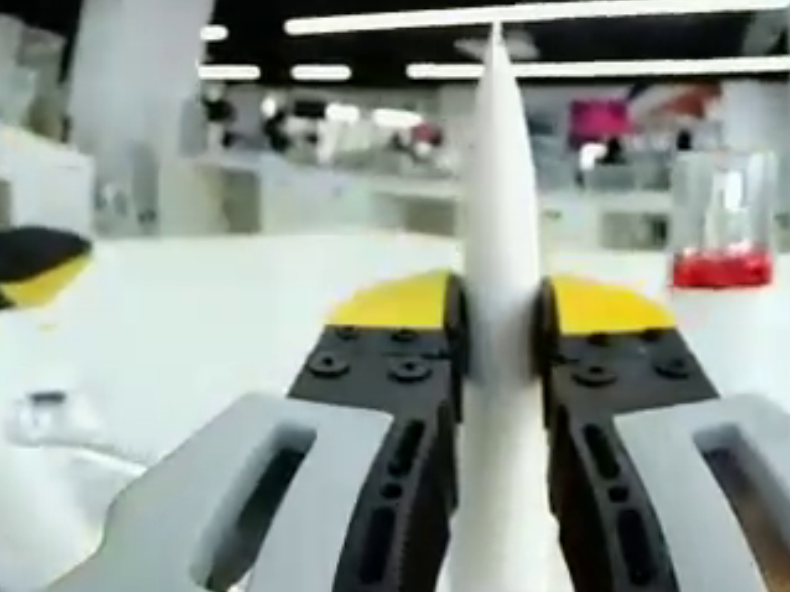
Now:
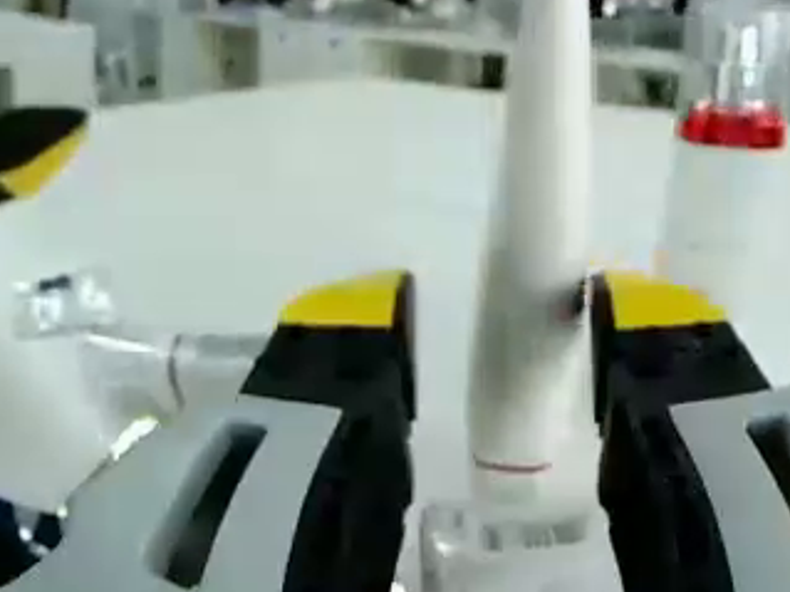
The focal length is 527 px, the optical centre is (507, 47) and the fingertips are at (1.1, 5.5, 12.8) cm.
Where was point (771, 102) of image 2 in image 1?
[759, 238]
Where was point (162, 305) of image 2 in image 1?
[157, 432]
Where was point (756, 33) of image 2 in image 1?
[740, 176]
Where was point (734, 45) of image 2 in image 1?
[718, 191]
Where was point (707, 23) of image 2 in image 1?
[692, 169]
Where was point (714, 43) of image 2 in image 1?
[700, 190]
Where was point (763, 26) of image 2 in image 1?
[747, 167]
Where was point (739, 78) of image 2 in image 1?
[724, 222]
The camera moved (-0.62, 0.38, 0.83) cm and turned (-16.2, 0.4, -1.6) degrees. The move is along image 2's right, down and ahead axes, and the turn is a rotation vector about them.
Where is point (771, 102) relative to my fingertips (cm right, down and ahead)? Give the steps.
In image 1: (759, 238)
Lens distortion: too large to triangulate
Depth by eye ≈ 16.1 cm
Right of the camera ≈ 8.9 cm
Down from the camera ≈ 1.9 cm
From the fingertips = (right, down, depth) − fingertips = (8.9, 1.9, 16.1) − (1.1, 5.5, 12.8) = (7.8, -3.6, 3.3) cm
Between the fingers? no
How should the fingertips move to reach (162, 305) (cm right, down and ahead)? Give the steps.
In image 1: (157, 432)
Lens distortion: too large to triangulate
Depth by eye ≈ 20.5 cm
Right of the camera ≈ -17.9 cm
Down from the camera ≈ 13.4 cm
From the fingertips = (right, down, depth) − fingertips = (-17.9, 13.4, 20.5) − (1.1, 5.5, 12.8) = (-19.0, 7.9, 7.7) cm
Between the fingers? no
